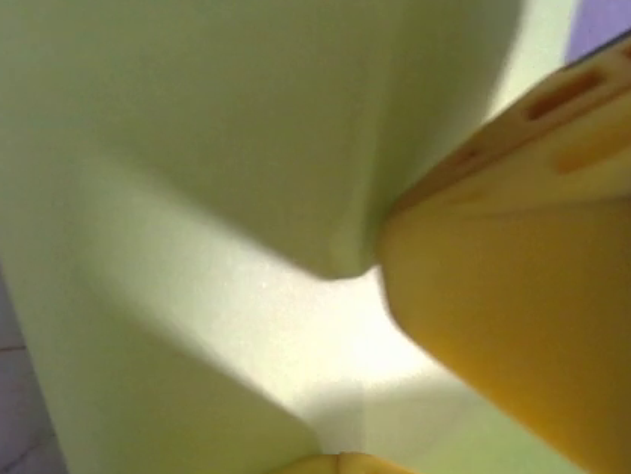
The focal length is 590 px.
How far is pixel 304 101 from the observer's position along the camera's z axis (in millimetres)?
83

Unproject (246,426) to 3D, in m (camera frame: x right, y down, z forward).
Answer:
(-0.010, 0.027, 0.082)

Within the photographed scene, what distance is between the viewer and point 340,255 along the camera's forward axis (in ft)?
0.294

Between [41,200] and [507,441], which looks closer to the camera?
[41,200]

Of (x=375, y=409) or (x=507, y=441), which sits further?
(x=507, y=441)

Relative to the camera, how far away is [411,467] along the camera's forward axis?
10.3cm

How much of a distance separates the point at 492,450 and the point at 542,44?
0.264ft

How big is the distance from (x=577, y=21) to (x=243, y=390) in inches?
3.85

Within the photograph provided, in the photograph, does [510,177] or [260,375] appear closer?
[510,177]

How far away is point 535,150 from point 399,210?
0.018 metres

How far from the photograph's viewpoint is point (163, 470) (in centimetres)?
7.5

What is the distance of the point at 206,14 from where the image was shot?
74 mm

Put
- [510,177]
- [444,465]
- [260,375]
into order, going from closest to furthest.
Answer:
[510,177], [260,375], [444,465]

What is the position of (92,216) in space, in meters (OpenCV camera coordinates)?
(-0.025, -0.002, 0.067)

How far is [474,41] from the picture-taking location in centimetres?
10.3

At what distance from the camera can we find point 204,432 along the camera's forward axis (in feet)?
0.256

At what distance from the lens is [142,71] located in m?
0.069

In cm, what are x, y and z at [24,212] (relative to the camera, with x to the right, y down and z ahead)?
(-3.0, -0.3, 6.3)

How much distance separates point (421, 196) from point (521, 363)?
0.024 metres

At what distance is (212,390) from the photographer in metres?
0.078

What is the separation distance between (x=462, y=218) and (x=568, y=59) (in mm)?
77

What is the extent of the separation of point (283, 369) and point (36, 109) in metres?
0.046

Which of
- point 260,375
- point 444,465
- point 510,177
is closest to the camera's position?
point 510,177
